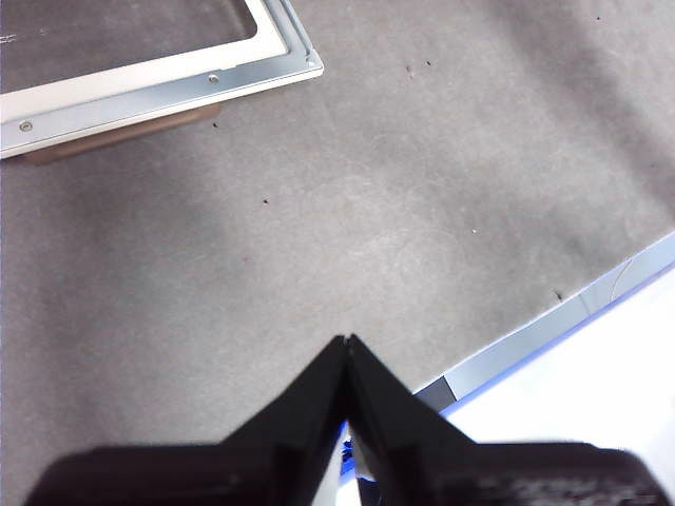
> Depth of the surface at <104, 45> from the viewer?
The surface at <104, 45> sits about 37.3cm away.
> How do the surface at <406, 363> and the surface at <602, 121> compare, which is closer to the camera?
The surface at <406, 363> is closer to the camera.
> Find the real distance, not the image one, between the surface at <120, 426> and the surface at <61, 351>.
Close to 6.1cm.
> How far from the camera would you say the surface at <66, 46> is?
Around 36.4cm.
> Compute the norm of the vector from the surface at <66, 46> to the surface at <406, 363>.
That's roughly 35.6cm.
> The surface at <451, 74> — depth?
Roughly 46.8cm from the viewpoint.
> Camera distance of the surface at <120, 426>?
Estimated at 30.7cm.
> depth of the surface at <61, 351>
Depth: 30.9cm.
